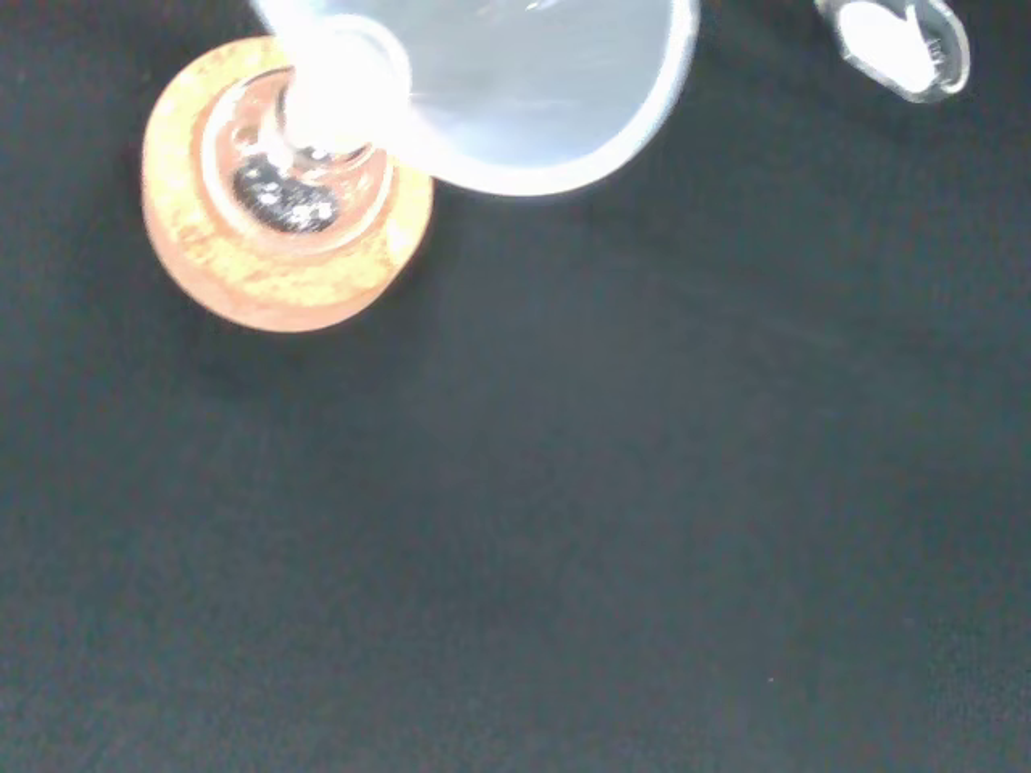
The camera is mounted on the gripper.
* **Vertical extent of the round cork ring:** 1.3 in
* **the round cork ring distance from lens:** 10.4 in
